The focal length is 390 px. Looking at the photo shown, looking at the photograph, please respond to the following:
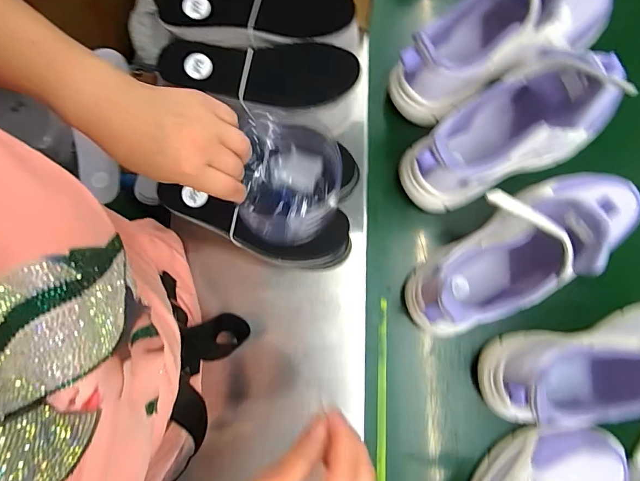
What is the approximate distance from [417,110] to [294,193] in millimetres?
201

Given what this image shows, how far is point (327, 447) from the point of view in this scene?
229mm

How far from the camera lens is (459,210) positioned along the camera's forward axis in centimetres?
47.7

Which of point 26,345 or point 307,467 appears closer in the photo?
point 26,345

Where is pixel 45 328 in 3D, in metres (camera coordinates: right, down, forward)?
(-0.127, 0.041, 0.189)

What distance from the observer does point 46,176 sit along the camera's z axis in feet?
0.676

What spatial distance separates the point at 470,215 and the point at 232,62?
1.070 ft

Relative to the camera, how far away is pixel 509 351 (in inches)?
16.88

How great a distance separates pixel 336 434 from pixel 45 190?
20.4 centimetres

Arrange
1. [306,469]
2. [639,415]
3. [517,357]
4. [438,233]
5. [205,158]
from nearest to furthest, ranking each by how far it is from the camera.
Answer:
1. [306,469]
2. [205,158]
3. [639,415]
4. [517,357]
5. [438,233]

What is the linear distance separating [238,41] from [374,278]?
0.316 m

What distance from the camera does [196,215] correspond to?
0.435m

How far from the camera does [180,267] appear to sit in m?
0.454

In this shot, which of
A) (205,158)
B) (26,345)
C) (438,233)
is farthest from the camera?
(438,233)

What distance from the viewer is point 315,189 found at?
418 millimetres

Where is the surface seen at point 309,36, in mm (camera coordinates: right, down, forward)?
(-10, -216, 420)

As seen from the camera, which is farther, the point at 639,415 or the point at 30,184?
the point at 639,415

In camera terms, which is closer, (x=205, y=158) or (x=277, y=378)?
(x=205, y=158)

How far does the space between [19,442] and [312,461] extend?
140mm

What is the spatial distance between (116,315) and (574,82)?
43.4 centimetres

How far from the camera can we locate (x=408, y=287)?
0.469 m

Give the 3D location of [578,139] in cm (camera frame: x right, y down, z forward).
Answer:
(31.3, -12.1, 45.9)

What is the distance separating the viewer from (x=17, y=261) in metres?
0.182
